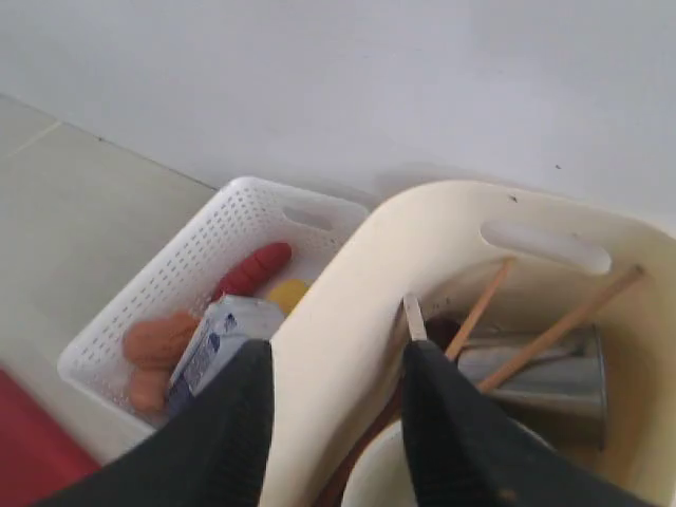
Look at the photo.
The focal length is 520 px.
greater camera distance (the spot at pixel (669, 221), the spot at pixel (187, 427)):
the spot at pixel (669, 221)
the spot at pixel (433, 83) camera range:
28.6 cm
depth to the spot at pixel (310, 95):
36.7 cm
spatial distance the spot at pixel (508, 405) to the spot at pixel (187, 427):
26.8 cm
